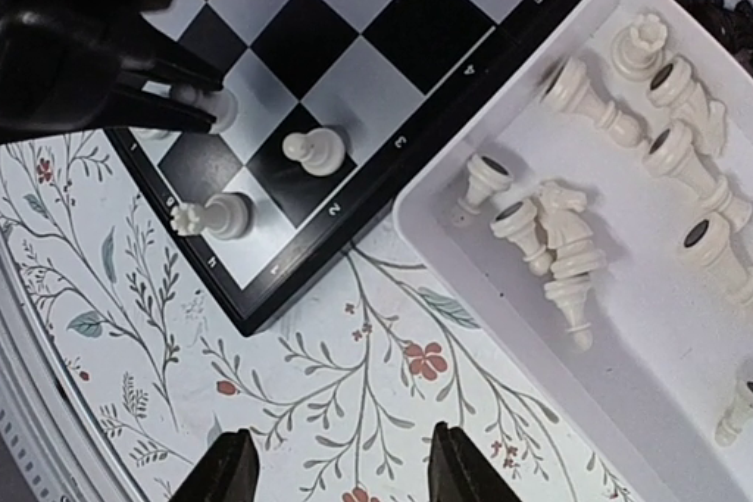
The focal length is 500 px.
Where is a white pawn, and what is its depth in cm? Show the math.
Position in the image: (319, 150)
Edges: (284, 152), (344, 152)
Span in pixels = 344 - 284 = 60 px
Real span ~ 2.0 cm
Distance from the camera = focal length * real span / span in pixels = 500 * 2.0 / 60 = 16.7 cm
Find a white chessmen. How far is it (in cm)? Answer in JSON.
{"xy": [675, 92], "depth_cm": 12.2}
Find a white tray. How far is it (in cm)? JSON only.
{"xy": [649, 393], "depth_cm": 13.7}
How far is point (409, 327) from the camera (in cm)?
17.4
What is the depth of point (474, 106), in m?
0.15
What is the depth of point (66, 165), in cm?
25.1
